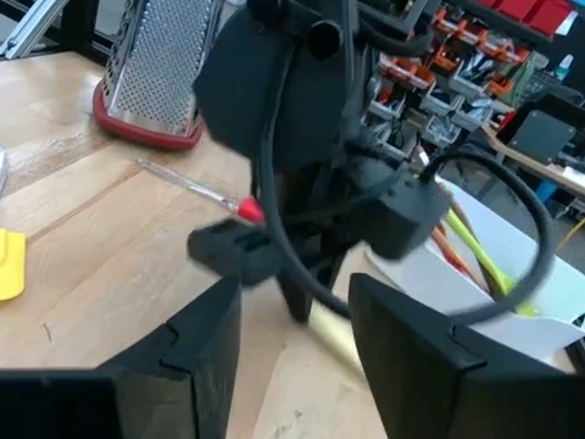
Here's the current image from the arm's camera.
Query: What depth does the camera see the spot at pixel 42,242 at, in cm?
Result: 26.0 cm.
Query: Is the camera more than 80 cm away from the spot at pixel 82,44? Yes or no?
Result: No.
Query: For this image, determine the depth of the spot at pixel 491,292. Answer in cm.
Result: 42.9 cm.
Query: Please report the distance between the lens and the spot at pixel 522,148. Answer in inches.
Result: 76.6 in.
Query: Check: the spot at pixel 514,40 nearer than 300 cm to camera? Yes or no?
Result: Yes.
